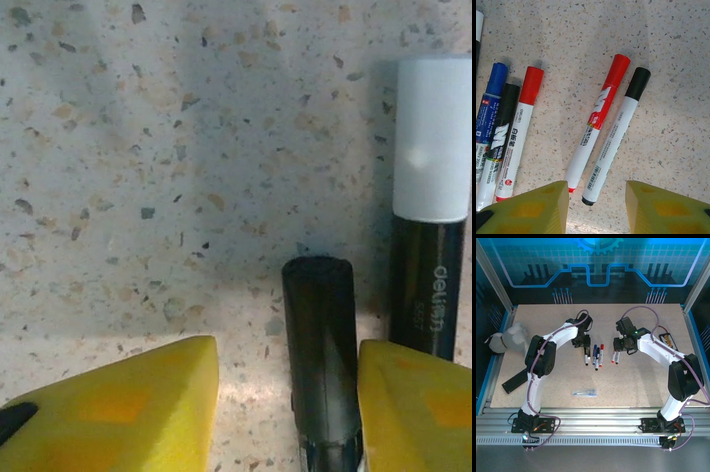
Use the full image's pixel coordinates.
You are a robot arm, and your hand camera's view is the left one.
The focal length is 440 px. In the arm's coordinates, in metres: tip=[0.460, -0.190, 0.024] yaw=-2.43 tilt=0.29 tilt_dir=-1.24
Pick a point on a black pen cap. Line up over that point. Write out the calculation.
Black pen cap: pixel (320, 326)
Where the gripper would land: (287, 361)
Error right in the image: about 0.006 m
Error up in the image: about 0.009 m
Image right, in the arm's axes = (cos(yaw), sin(yaw)) = (cos(-2.43), sin(-2.43)) = (-0.757, -0.653)
Image up, in the arm's axes = (-sin(yaw), cos(yaw)) = (0.653, -0.757)
Move = error right * image right + error up * image up = 0.006 * (-0.757, -0.653) + 0.009 * (0.653, -0.757) = (0.001, -0.011) m
New position = tip + move = (0.460, -0.190) + (0.001, -0.011) = (0.461, -0.201) m
Distance to move = sqrt(0.001^2 + (-0.011)^2) = 0.011 m
Lined up before moving (within 0.02 m)? 0.011 < 0.02, so yes
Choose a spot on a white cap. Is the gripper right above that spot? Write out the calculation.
White cap: pixel (436, 140)
Where the gripper would land: (287, 361)
Error right in the image: about 0.027 m
Error up in the image: about 0.047 m
Image right, in the arm's axes = (cos(yaw), sin(yaw)) = (cos(-2.43), sin(-2.43)) = (-0.757, -0.653)
Image up, in the arm's axes = (-sin(yaw), cos(yaw)) = (0.653, -0.757)
Move = error right * image right + error up * image up = 0.027 * (-0.757, -0.653) + 0.047 * (0.653, -0.757) = (0.010, -0.053) m
New position = tip + move = (0.460, -0.190) + (0.010, -0.053) = (0.470, -0.243) m
Distance to move = sqrt(0.010^2 + (-0.053)^2) = 0.054 m
Lined up (within 0.02 m)? 0.054 >= 0.02, so no
